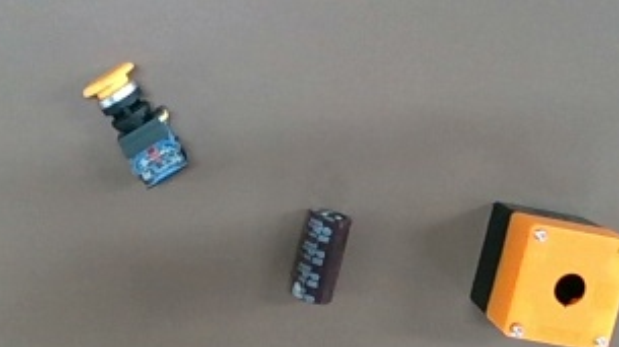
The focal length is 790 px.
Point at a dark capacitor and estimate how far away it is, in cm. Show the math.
Location: (323, 240)
Edges: (308, 300), (331, 212)
Span in pixels = sqrt((331 - 308)^2 + (300 - 212)^2) = 91 px
Real span ≈ 6.4 cm
Depth = focal length * real span / span in pixels = 790 * 6.4 / 91 = 55.6 cm
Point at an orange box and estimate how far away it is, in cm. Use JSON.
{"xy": [553, 270], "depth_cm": 50.4}
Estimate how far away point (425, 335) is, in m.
0.576
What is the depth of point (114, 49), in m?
0.537
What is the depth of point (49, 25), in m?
0.534
